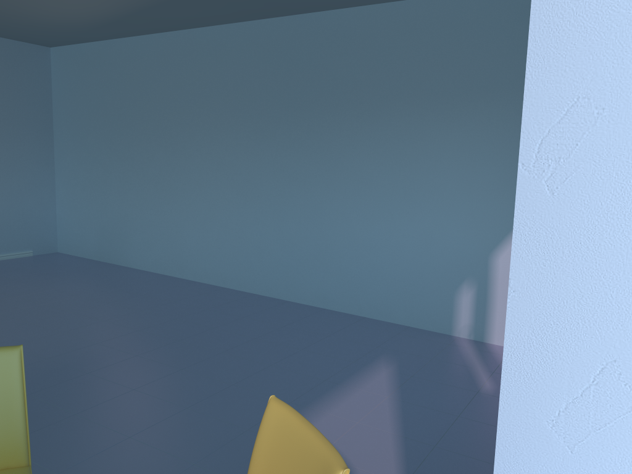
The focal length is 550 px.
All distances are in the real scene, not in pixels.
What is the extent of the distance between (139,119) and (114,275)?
1.67m

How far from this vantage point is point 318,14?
4653 millimetres

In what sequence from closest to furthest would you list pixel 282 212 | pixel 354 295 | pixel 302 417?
pixel 302 417
pixel 354 295
pixel 282 212

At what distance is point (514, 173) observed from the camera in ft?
12.4

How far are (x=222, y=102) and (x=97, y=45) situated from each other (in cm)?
205

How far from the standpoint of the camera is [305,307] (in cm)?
470

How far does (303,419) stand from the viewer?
117cm

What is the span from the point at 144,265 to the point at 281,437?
5112mm

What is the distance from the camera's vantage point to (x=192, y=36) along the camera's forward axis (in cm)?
540

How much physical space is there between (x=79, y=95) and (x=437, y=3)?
14.1ft

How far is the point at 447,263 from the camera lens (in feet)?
13.2

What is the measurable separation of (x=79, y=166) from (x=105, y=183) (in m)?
0.53

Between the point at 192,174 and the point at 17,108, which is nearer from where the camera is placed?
the point at 192,174

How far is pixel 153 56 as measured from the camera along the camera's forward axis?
18.6 ft

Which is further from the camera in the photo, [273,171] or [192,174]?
[192,174]

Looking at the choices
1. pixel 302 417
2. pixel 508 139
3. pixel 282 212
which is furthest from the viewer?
pixel 282 212

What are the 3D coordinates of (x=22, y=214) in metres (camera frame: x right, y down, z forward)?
(-3.48, -0.27, 6.50)

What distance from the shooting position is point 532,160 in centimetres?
63

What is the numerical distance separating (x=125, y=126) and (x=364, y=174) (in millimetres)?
2985

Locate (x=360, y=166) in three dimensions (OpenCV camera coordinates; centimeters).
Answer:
(36, -57, 440)

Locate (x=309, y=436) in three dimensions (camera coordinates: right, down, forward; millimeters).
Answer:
(-13, 407, 1119)

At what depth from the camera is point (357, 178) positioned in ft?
14.5
